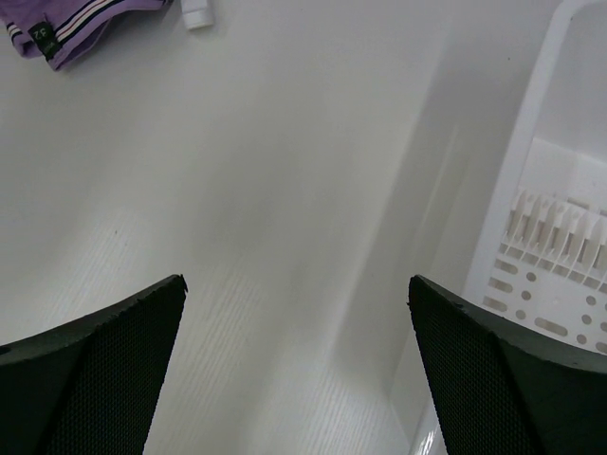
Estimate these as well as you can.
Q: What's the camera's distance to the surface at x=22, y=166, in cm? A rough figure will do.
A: It's 38 centimetres away.
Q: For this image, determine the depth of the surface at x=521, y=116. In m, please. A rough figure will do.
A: The surface at x=521, y=116 sits about 0.21 metres away.
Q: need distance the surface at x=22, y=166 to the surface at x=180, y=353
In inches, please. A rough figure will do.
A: Close to 10 inches.
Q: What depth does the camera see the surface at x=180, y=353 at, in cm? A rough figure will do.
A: Its depth is about 35 centimetres.
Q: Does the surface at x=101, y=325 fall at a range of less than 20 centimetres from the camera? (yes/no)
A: Yes
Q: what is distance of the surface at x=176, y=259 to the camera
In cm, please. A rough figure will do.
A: About 36 centimetres.
